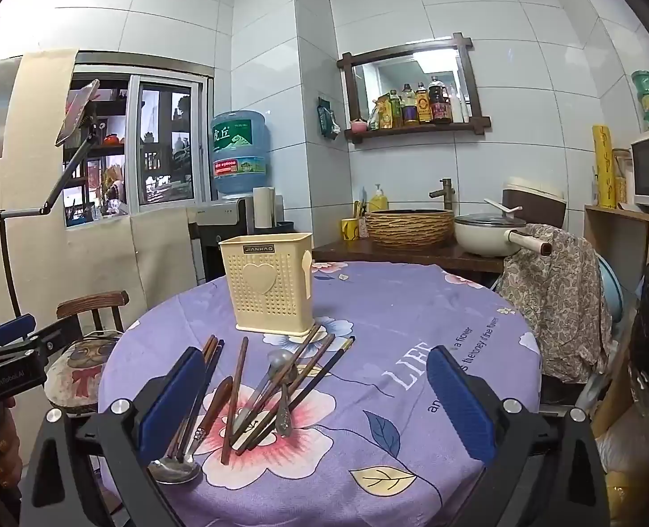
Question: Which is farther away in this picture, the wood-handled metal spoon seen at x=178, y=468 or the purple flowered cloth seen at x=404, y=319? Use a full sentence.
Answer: Between the wood-handled metal spoon seen at x=178, y=468 and the purple flowered cloth seen at x=404, y=319, the greater distance from the camera belongs to the purple flowered cloth.

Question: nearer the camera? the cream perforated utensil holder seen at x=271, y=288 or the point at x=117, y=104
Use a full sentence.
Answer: Between the cream perforated utensil holder seen at x=271, y=288 and the point at x=117, y=104, the one more in the foreground is the cream perforated utensil holder seen at x=271, y=288.

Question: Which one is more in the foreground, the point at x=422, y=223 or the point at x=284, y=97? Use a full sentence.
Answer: Of the two, the point at x=422, y=223 and the point at x=284, y=97, the one nearest the camera is the point at x=422, y=223.

